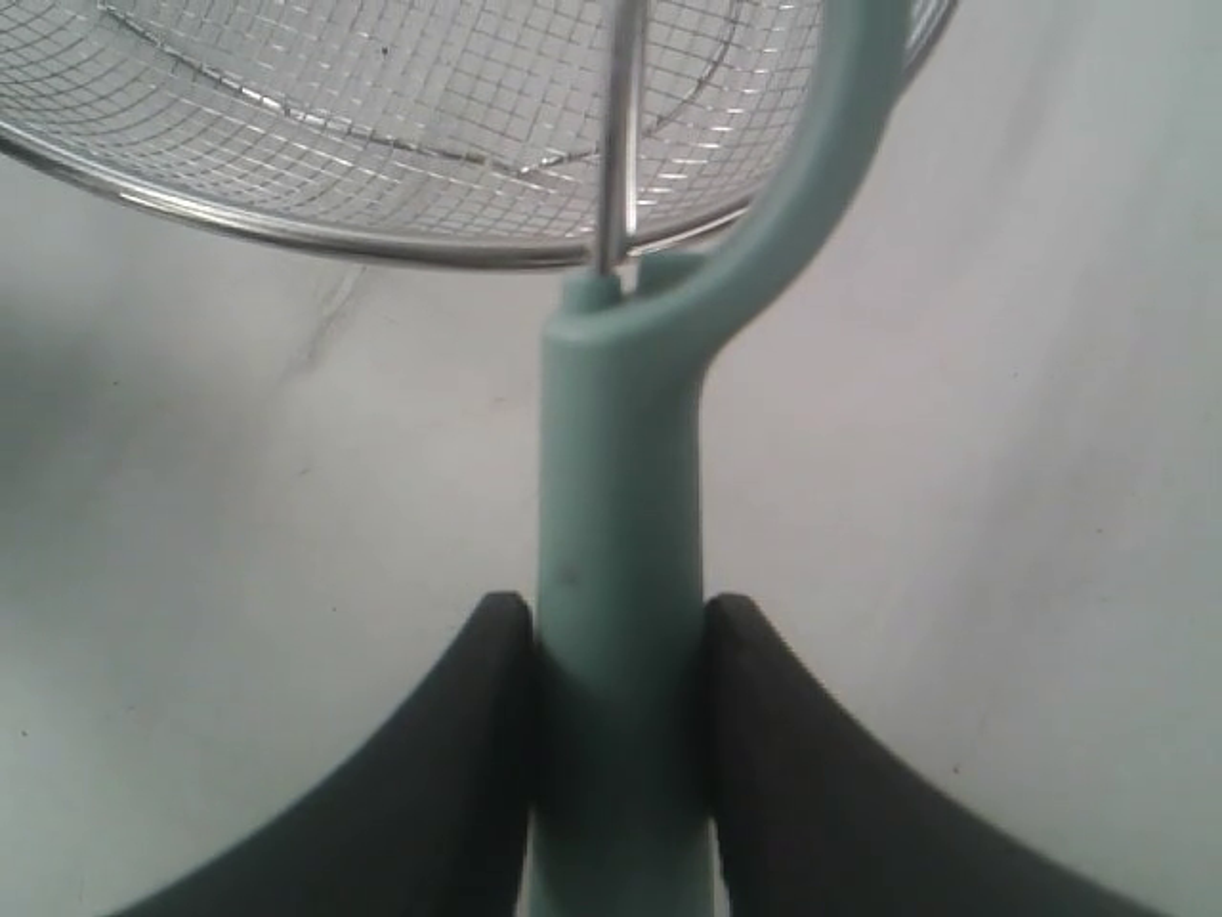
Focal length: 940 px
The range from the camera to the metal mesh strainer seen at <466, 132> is 26.1 centimetres.
